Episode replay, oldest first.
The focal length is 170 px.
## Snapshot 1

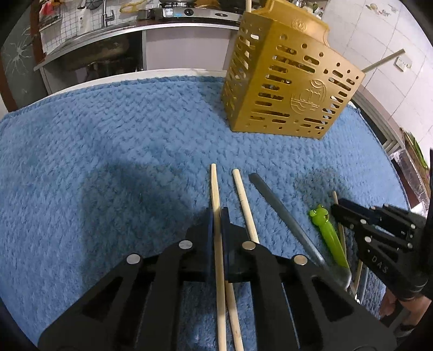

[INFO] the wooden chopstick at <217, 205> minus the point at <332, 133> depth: -11.0 centimeters
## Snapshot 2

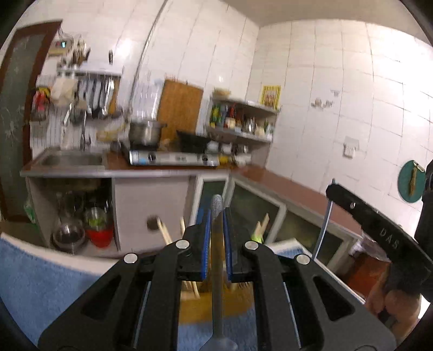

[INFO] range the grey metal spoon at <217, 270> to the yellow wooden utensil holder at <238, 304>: 20.6 centimeters
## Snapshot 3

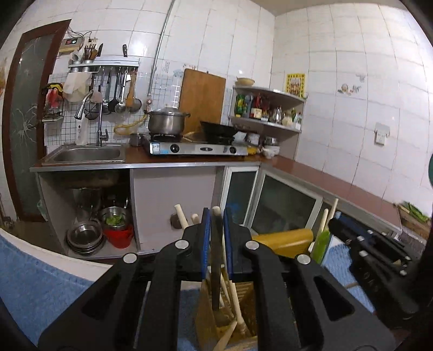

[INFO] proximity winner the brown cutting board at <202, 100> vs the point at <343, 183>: the point at <343, 183>
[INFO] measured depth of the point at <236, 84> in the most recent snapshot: 154.0 centimeters
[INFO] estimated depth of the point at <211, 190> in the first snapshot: 14.0 centimeters
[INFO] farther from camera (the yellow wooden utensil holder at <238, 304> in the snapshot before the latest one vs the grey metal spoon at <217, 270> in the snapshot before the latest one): the yellow wooden utensil holder
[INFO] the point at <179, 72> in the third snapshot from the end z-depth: 24.1 centimeters
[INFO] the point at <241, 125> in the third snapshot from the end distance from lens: 17.9 centimeters
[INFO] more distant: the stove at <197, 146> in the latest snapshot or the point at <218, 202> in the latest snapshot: the point at <218, 202> in the latest snapshot
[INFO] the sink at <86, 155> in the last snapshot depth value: 76.4 centimeters
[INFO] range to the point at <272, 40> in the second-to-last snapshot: 157.1 centimeters
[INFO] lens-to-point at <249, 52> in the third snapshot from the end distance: 12.5 centimeters
